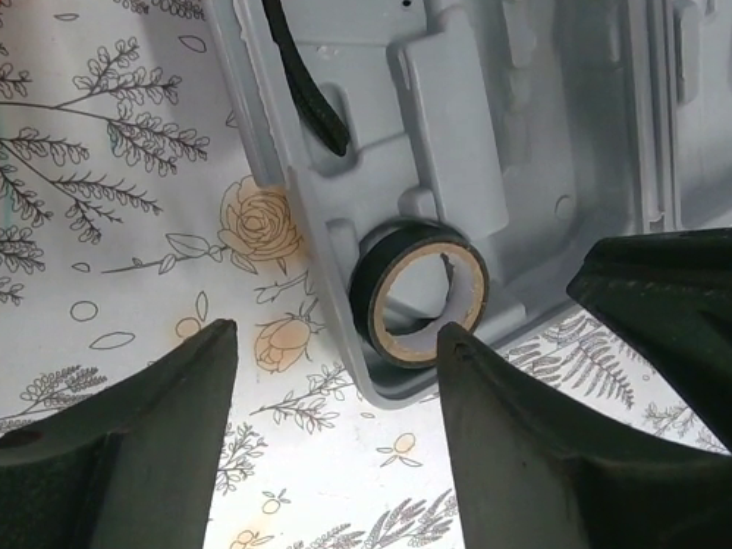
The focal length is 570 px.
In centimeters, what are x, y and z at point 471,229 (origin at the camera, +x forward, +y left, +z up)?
(17.4, -3.2, 1.4)

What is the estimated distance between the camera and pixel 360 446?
20.0 cm

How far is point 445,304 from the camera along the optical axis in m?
0.183

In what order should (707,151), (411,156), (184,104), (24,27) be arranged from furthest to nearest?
(707,151) > (411,156) > (184,104) > (24,27)

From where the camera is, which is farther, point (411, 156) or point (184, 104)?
point (411, 156)

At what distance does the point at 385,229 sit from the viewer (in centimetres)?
16.6

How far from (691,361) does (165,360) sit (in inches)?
5.33

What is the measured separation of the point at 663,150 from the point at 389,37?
108 millimetres

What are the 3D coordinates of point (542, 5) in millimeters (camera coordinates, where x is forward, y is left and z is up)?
(171, -53, 81)

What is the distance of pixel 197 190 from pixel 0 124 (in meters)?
0.048

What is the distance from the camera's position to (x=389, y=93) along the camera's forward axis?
6.19 inches

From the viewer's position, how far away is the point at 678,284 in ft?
0.477

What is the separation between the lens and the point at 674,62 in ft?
0.619

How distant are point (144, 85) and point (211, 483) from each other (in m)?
0.097

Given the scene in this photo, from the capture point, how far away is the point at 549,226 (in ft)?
0.677

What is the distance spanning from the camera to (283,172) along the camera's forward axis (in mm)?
139

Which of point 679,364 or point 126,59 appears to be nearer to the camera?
point 126,59

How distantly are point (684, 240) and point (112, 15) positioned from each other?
15.6 centimetres

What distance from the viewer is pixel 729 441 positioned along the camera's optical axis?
0.152 m

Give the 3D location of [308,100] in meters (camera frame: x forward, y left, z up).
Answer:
(0.146, 0.015, 0.045)

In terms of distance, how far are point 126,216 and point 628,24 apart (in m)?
0.162

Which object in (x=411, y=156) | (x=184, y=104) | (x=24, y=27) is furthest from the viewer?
(x=411, y=156)

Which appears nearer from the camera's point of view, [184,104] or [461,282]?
[184,104]
